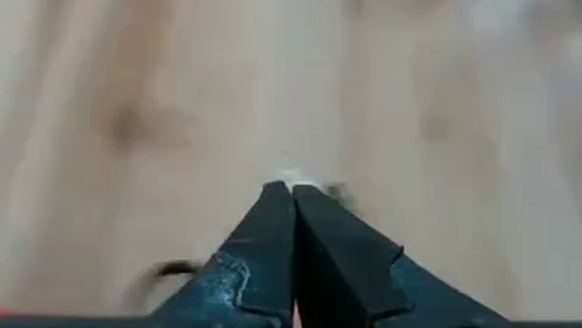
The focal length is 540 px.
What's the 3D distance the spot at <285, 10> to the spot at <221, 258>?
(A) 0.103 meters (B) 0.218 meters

(B) 0.218 meters

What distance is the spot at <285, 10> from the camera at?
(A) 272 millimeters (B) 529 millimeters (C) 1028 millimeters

(A) 272 millimeters

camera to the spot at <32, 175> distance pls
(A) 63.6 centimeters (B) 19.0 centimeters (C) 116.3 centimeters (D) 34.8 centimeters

(B) 19.0 centimeters

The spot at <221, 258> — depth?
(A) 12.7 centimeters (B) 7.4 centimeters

(B) 7.4 centimeters

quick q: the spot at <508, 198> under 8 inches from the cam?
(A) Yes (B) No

(B) No

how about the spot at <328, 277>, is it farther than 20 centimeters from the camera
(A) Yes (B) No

(B) No

